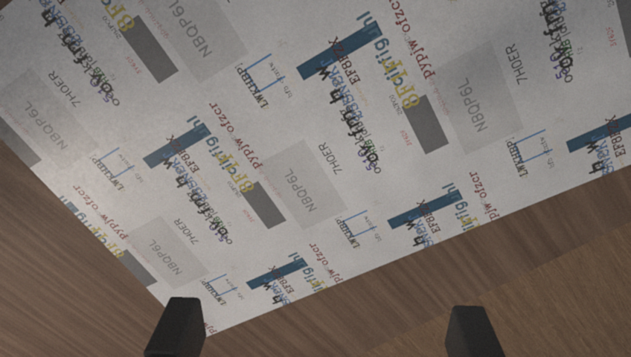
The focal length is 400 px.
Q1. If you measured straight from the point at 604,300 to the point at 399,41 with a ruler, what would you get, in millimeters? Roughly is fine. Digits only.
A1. 1675

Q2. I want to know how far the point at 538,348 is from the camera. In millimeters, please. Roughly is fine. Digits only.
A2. 1562

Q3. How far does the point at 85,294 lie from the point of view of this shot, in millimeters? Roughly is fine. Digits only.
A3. 261

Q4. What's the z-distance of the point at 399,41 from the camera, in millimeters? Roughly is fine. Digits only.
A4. 179

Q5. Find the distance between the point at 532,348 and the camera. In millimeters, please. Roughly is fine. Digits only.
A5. 1563

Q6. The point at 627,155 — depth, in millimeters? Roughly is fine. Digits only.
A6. 197

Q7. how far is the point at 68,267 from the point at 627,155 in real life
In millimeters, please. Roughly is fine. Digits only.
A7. 317

